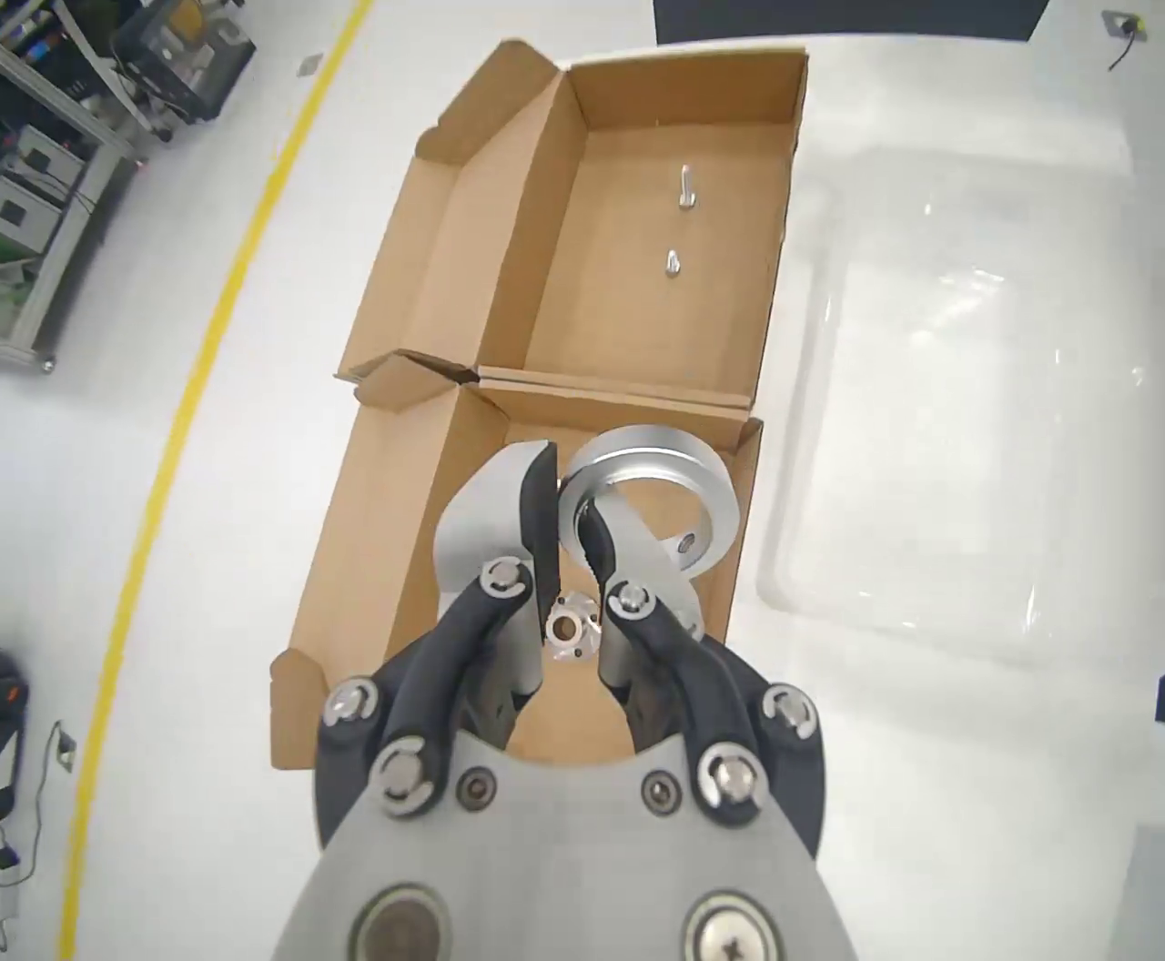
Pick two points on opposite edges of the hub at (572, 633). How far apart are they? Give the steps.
Actual size ~ 5.2 cm
Opposite edges: (572, 592), (572, 660)
Apparent size = 660 - 592 = 68 px
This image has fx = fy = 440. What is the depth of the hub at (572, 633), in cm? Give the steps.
Distance = focal length * actual size / apparent size = 440 * 5.2 / 68 = 33.6 cm
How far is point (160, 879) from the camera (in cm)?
117.8
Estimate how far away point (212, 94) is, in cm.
184.9
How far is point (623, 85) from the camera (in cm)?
39.2
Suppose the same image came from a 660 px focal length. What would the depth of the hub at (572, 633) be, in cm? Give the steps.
Distance = focal length * actual size / apparent size = 660 * 5.2 / 68 = 50.5 cm
